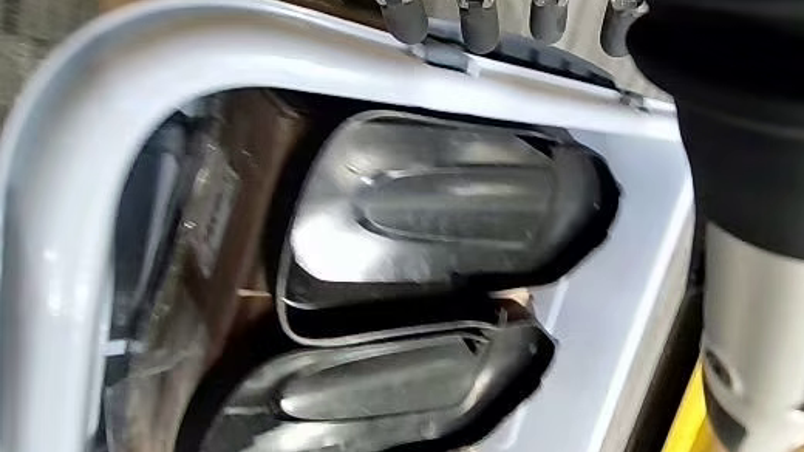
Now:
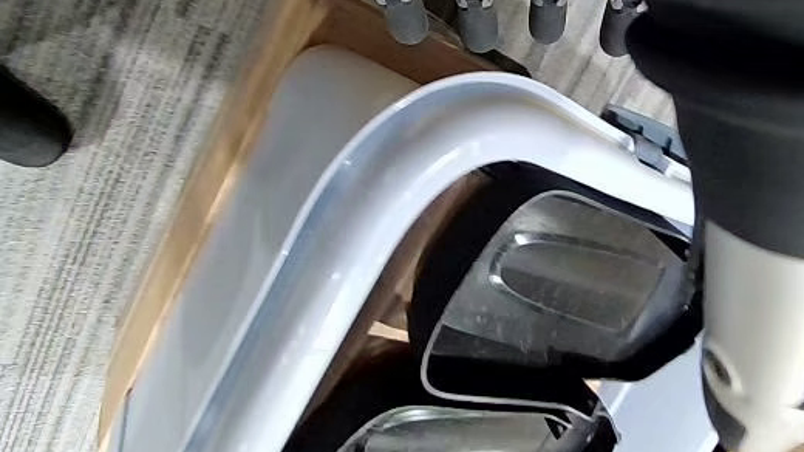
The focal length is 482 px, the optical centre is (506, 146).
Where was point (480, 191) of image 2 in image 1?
[303, 138]
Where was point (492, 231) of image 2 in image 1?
[311, 172]
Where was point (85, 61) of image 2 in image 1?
out of view
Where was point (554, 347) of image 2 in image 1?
[457, 272]
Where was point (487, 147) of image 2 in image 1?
[189, 74]
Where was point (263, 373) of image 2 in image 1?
[14, 369]
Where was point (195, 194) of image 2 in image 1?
hidden
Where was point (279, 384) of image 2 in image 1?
[33, 376]
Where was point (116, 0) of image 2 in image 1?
out of view
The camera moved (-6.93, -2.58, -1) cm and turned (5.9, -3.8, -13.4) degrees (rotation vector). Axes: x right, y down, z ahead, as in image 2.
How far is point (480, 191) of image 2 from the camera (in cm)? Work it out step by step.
Same point in image 1: (303, 138)
Lens distortion: small
With the camera's turn undone = (303, 138) rotated by (-5.9, 3.8, 13.4) degrees = (341, 145)
Parallax in x = 341 - 480 = -139 px
Pixels from centre = 341 - 506 = -165 px
Depth = (focal length * move right - pixels from centre * move ahead) / parallax = (482 * (-6.93) - (-165) * (-1)) / (-139) = (-3340.26 - 165) / (-139) = -3505.26 / (-139) = 25.2 cm
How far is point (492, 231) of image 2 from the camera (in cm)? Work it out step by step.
Same point in image 1: (311, 172)
Lens distortion: small
With the camera's turn undone = (311, 172) rotated by (-5.9, 3.8, 13.4) degrees = (340, 179)
Parallax in x = 340 - 492 = -152 px
Pixels from centre = 340 - 506 = -166 px
Depth = (focal length * move right - pixels from centre * move ahead) / parallax = (482 * (-6.93) - (-166) * (-1)) / (-152) = (-3340.26 - 166) / (-152) = -3506.26 / (-152) = 23.1 cm
